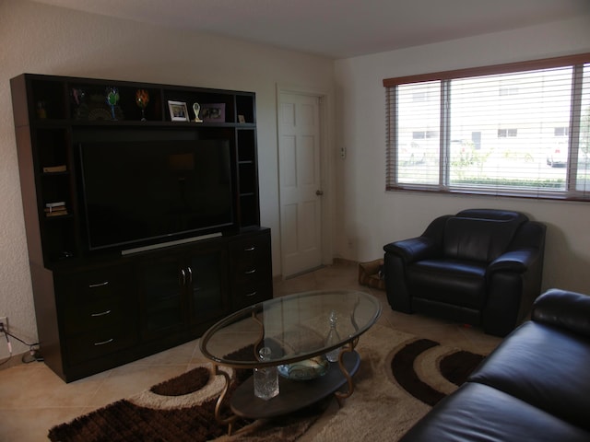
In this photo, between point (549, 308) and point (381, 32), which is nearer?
point (549, 308)

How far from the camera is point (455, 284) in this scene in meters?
3.59

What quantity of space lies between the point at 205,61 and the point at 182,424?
2938 millimetres

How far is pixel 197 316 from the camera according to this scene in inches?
141

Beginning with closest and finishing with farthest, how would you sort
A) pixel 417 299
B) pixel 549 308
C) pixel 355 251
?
pixel 549 308 → pixel 417 299 → pixel 355 251

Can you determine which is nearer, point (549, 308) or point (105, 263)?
point (549, 308)

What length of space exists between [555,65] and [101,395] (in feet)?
13.7

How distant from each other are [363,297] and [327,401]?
76cm

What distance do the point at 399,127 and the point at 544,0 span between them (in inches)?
75.0

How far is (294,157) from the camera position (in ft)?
16.6

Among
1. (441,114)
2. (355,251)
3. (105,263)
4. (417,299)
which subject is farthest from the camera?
(355,251)

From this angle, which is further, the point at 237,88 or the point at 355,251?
the point at 355,251

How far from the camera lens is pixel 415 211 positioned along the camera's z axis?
4965 mm

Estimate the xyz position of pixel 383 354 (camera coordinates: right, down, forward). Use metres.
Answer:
(0.60, 0.91, 3.20)

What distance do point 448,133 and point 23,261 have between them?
3824mm

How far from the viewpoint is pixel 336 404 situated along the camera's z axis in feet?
8.50

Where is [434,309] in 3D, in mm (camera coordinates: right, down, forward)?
(1113, 709, 3768)

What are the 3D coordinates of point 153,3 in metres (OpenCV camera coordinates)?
(-0.94, -1.45, 3.15)

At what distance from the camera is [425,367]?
301 centimetres

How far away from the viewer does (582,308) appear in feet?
7.86

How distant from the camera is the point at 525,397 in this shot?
1862 mm

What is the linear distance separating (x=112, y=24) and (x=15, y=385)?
2547 millimetres

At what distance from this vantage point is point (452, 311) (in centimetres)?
367
